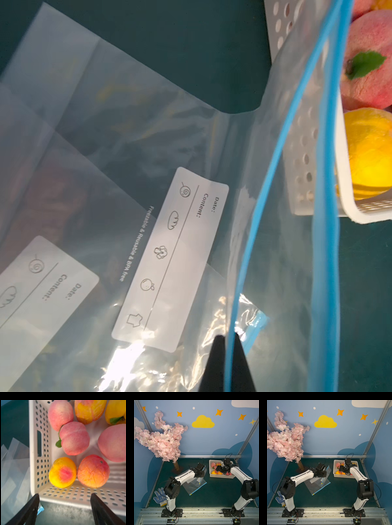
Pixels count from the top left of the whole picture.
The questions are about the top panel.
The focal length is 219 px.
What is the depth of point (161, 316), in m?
0.180
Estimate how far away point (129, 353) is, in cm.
17.3
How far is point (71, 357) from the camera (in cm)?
16.1
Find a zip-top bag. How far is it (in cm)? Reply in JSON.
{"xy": [154, 142], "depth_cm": 18.2}
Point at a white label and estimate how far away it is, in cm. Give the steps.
Position in the image: (170, 254)
Edge pixels: (144, 251), (203, 274)
Size in the image = √((203 - 144)² + (274 - 251)²) = 63 px
Physical size ≈ 5.2 cm
Depth = focal length · physical size / size in the image = 219 · 5.2 / 63 = 18.1 cm
